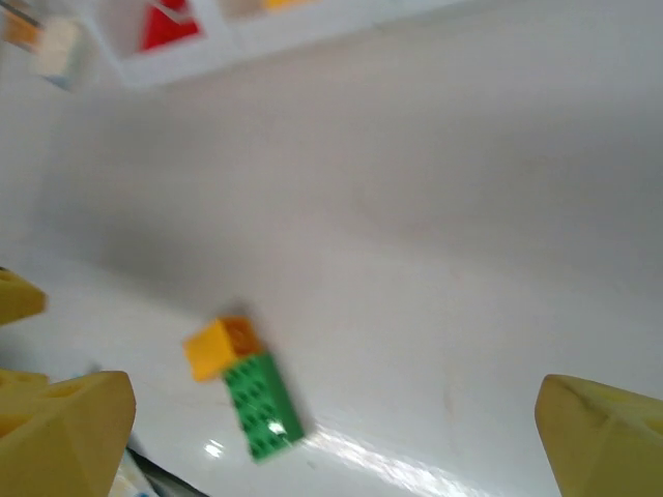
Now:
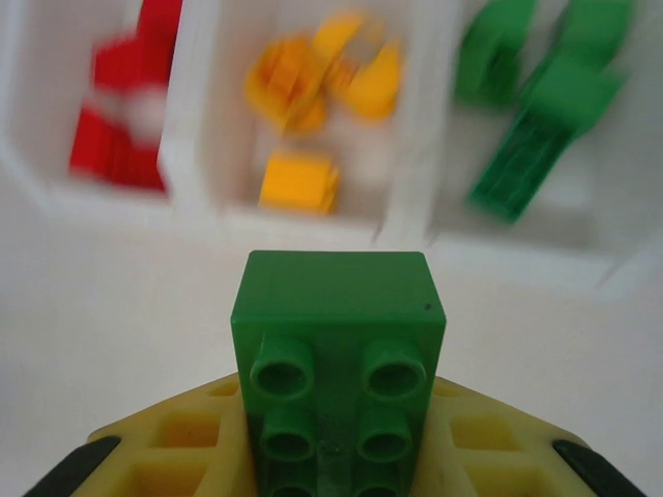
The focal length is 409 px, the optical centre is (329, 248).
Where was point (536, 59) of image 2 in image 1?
out of view
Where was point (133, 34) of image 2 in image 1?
out of view
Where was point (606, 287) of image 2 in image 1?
out of view
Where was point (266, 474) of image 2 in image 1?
on the gripper
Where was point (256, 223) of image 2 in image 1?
[259, 22]
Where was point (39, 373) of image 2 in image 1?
[130, 222]
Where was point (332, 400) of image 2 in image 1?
on the gripper
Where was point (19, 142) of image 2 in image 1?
[107, 25]
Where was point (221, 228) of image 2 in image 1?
[238, 43]
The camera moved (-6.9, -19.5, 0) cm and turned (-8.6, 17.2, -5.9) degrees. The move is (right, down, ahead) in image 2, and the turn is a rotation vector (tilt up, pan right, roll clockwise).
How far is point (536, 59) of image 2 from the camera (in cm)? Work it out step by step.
Match in image 1: out of view, so can't triangulate
Depth by eye ≈ 24.9 cm
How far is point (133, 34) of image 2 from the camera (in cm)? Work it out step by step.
Match in image 1: out of view, so can't triangulate
Depth by eye ≈ 26.4 cm
